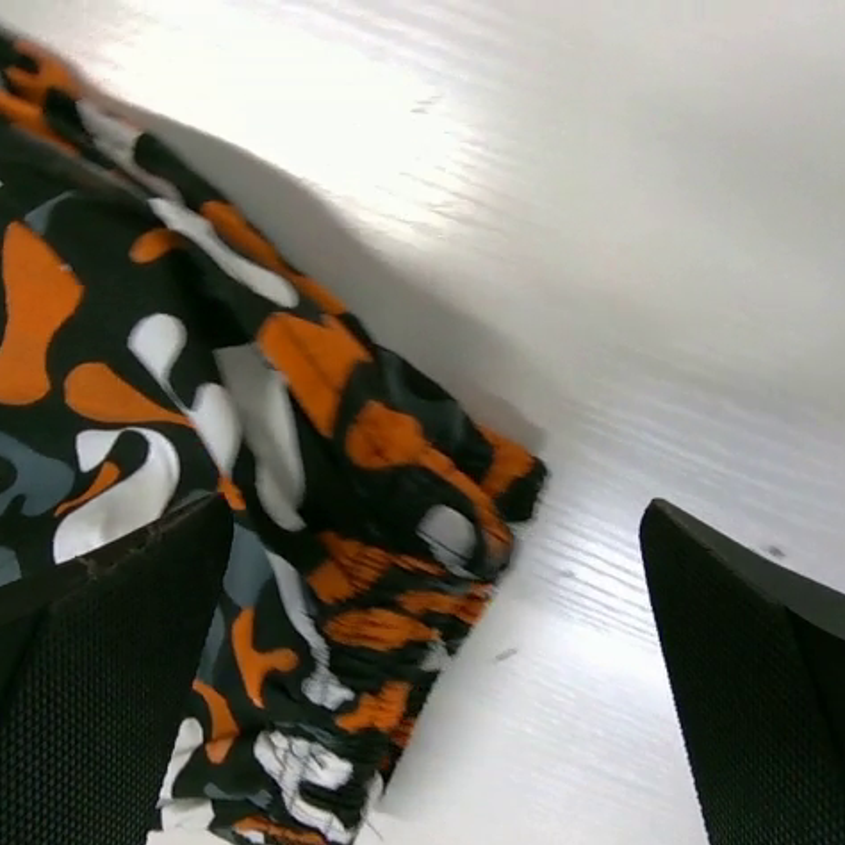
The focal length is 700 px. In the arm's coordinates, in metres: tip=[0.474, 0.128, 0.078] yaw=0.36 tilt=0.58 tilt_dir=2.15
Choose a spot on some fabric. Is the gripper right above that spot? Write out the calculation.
Fabric: pixel (102, 355)
Going straight down, the gripper lands at: (437, 504)
Gap right in the image ~ -0.087 m
Gap up in the image ~ 0.028 m
Image right, in the arm's axes = (cos(yaw), sin(yaw)) = (cos(0.36), sin(0.36)) = (0.936, 0.352)
Image up, in the arm's axes = (-sin(yaw), cos(yaw)) = (-0.352, 0.936)
Move = gap right * image right + gap up * image up = -0.087 * (0.936, 0.352) + 0.028 * (-0.352, 0.936) = (-0.091, -0.004) m
Goal = tip + move = (0.474, 0.128) + (-0.091, -0.004) = (0.383, 0.124) m
Distance to move = sqrt((-0.091)**2 + (-0.004)**2) = 0.091 m
Lined up (within 0.02 m)? 0.091 >= 0.02, so no
